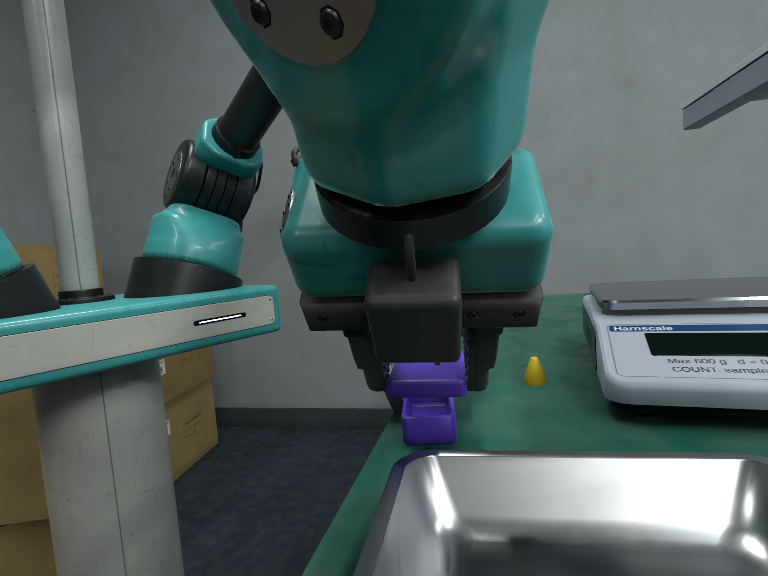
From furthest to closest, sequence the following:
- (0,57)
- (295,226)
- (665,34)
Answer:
(0,57) > (665,34) > (295,226)

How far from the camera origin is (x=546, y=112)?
197.0 centimetres

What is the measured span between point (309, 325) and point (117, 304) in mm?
541

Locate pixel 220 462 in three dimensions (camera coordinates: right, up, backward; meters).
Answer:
(-0.710, -0.757, -2.028)

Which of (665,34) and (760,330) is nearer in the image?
(760,330)

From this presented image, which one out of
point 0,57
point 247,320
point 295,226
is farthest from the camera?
point 0,57

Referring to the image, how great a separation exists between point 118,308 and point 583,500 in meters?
0.593

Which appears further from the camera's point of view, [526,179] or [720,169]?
[720,169]

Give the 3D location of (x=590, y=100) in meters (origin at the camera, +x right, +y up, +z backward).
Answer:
(0.852, 0.774, -1.928)

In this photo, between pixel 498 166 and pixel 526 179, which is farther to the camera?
pixel 526 179

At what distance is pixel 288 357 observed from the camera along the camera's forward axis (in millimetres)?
2351

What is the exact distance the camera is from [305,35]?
0.104 m

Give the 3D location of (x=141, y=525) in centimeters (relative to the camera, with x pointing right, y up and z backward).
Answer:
(-35.6, -34.9, -68.7)

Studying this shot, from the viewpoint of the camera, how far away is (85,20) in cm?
241.5

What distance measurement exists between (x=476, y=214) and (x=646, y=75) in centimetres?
217.2

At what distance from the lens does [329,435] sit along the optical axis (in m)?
2.237

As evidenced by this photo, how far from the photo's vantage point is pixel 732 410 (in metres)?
0.283

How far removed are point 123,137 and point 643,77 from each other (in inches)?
97.01

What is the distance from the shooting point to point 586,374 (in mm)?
414

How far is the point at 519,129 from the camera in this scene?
0.141 m

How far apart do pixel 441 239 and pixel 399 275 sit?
0.78 inches

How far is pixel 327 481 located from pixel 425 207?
183.1 centimetres

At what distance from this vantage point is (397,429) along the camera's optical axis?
32.1cm
